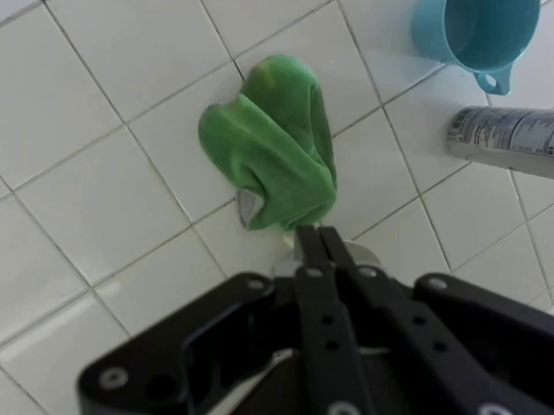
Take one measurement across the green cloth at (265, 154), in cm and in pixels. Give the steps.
Actual size ≈ 11.1 cm
Edge pixels: (225, 176), (327, 121)
Size in pixels = √((327 - 225)² + (176 - 121)²) = 116 px
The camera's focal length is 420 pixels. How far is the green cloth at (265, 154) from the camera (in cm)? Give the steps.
Distance = focal length · actual size / size in pixels = 420 · 11.1 / 116 = 40.2 cm
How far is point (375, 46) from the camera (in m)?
0.404
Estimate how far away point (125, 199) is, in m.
0.386
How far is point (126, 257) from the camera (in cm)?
40.1
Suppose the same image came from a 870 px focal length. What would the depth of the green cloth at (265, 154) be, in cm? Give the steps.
Distance = focal length · actual size / size in pixels = 870 · 11.1 / 116 = 83.2 cm
